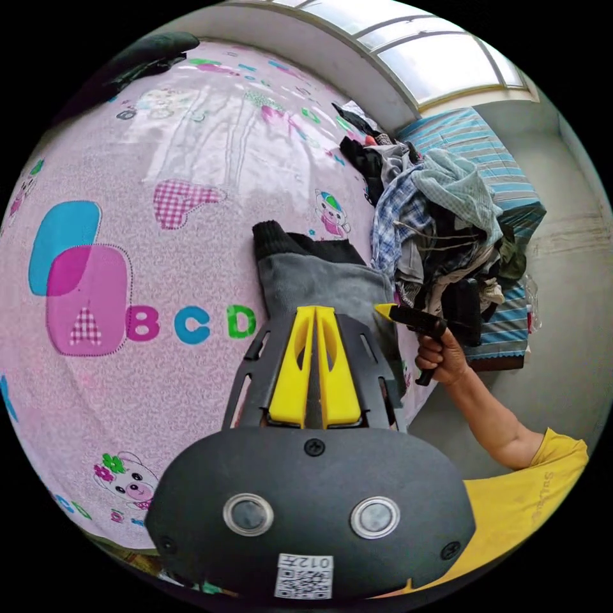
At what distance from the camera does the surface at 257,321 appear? Close to 26.6 cm.
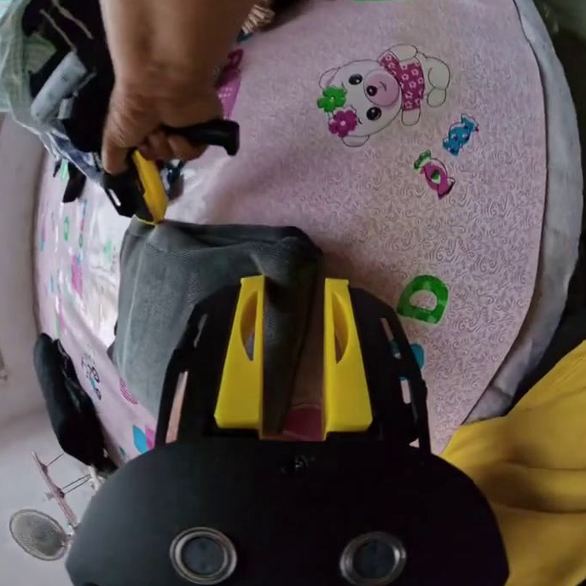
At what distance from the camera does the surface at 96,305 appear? Close to 57.8 cm.
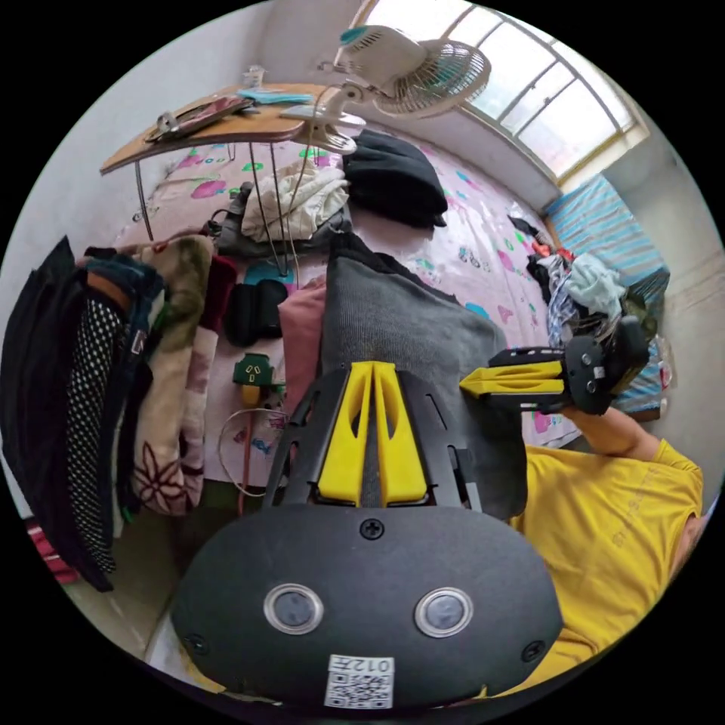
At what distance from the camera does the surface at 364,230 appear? Close to 78.0 cm.
